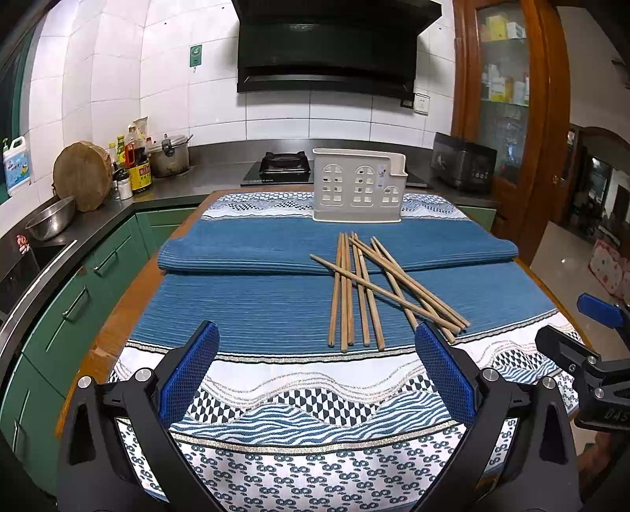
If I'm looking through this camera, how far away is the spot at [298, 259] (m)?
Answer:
0.366 metres
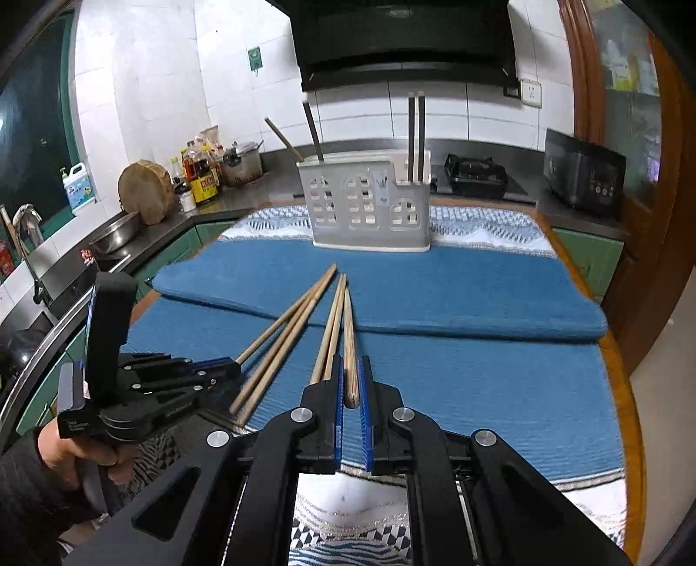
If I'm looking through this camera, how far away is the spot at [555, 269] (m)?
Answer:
0.311 metres
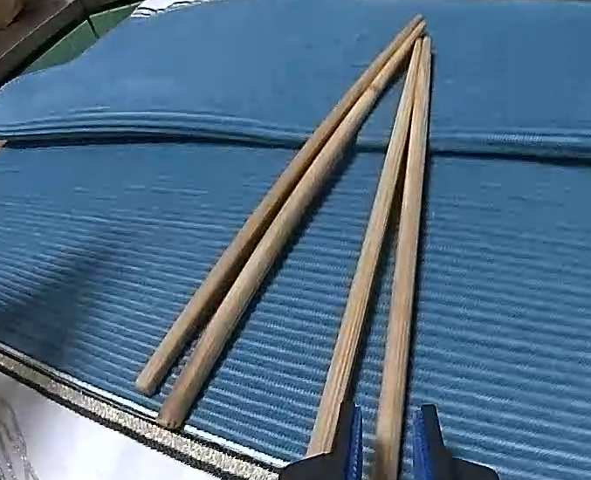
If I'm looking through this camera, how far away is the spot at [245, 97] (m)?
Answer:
0.283 metres
